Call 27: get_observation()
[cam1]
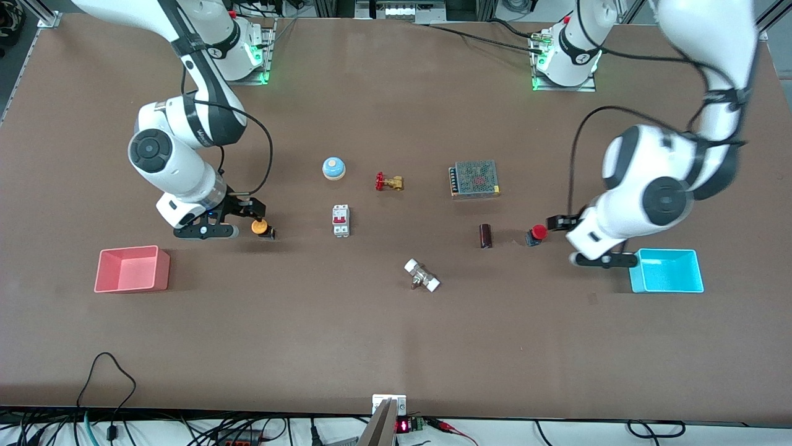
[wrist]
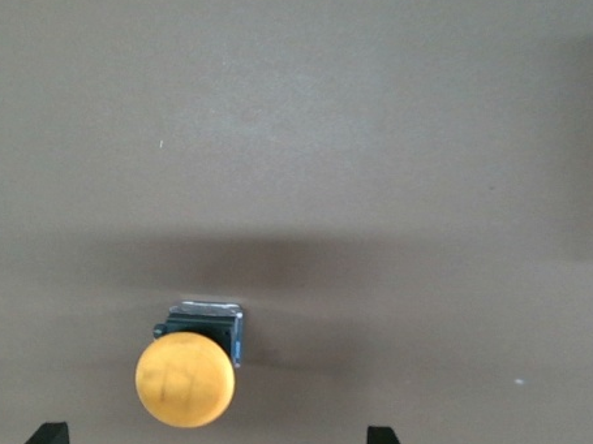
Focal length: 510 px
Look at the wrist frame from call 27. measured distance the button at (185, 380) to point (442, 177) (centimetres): 16.4
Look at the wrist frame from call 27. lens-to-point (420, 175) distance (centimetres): 26.8
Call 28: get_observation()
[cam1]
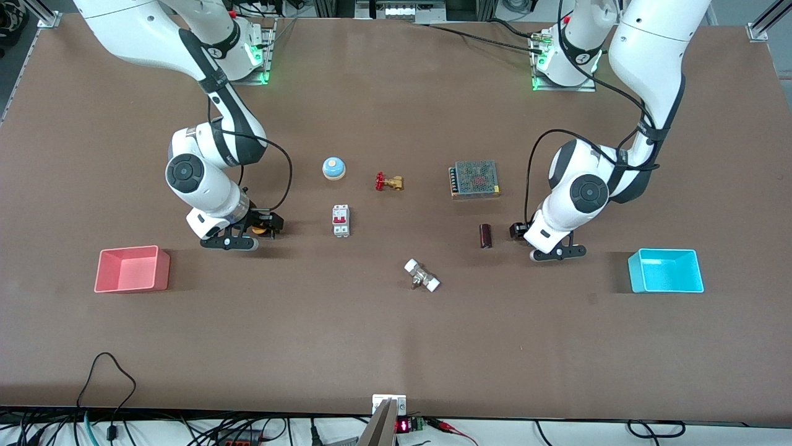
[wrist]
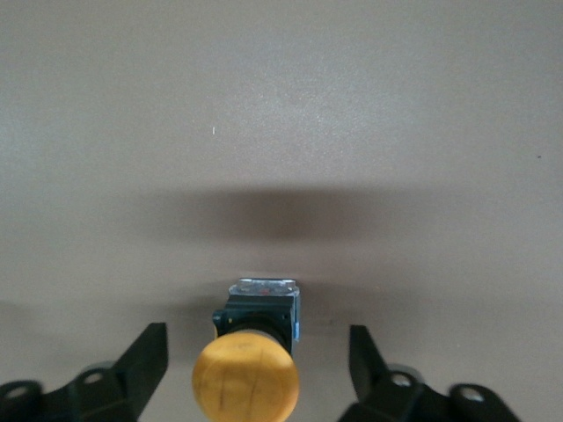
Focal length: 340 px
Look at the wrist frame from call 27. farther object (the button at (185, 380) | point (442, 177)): point (442, 177)
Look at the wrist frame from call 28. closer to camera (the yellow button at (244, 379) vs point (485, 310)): yellow button at (244, 379)
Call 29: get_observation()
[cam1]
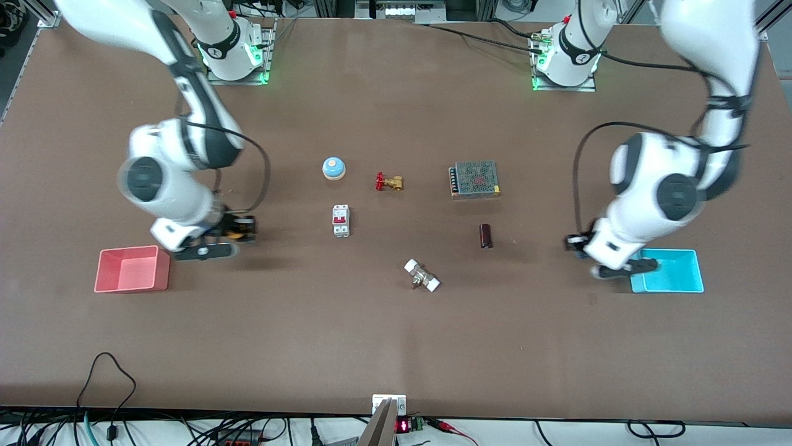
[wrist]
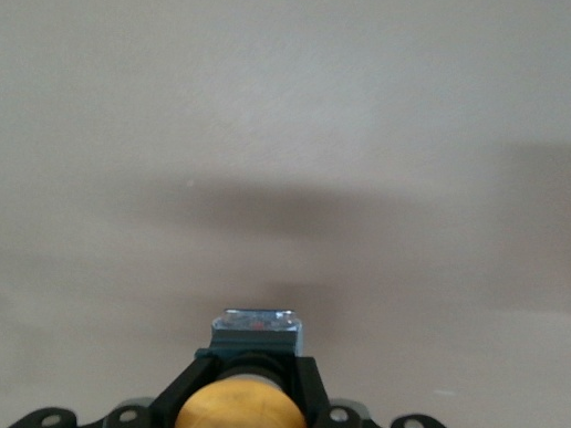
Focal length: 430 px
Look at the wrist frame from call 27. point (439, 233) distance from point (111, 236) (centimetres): 17.4
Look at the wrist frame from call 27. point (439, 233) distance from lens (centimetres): 27.1
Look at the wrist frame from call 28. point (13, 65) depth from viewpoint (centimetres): 18.5
